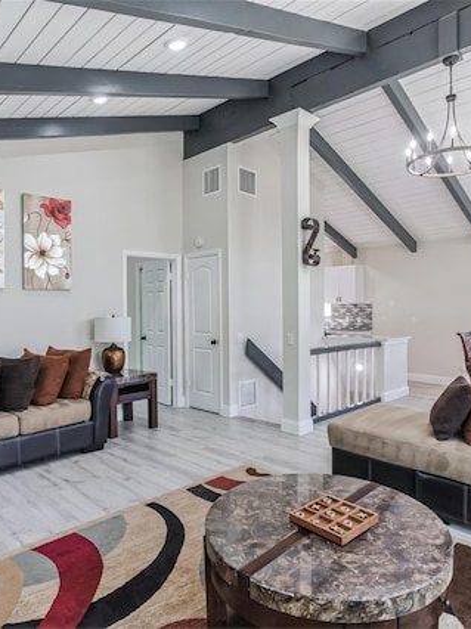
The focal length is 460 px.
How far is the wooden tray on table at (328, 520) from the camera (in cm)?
180.6
